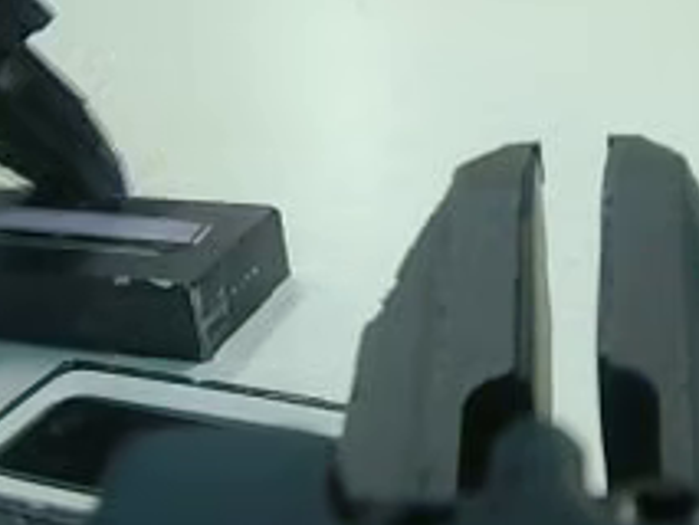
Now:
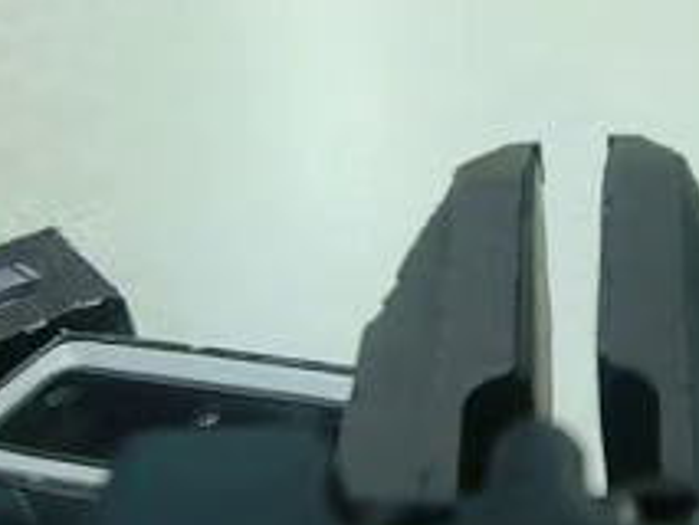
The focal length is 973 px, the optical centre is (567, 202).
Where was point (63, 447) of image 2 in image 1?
[65, 475]
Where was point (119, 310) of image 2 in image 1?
[126, 338]
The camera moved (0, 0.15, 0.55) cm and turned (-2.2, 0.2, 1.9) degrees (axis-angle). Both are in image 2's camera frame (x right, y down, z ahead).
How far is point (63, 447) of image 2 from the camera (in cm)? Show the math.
Match in image 1: (65, 475)
Lens distortion: small
Corrected for the turn = (65, 475) rotated by (2.2, -0.2, -1.9) degrees = (75, 452)
Disparity in x = 75 − 63 = 12 px
Pixels from centre = 75 − 567 = -492 px
Depth = (focal length × move right − pixels from centre × move ahead) / disparity = (973 × 0 − (-492) × 0.55) / 12 = (0 − (-270.6)) / 12 = 270.6 / 12 = 22.6 cm
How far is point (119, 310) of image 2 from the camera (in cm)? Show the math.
Match in image 1: (126, 338)
Lens distortion: small
Corrected for the turn = (126, 338) rotated by (2.2, -0.2, -1.9) degrees = (128, 315)
Disparity in x = 128 − 119 = 9 px, too small to triangulate
Depth ≈ 27.8 cm
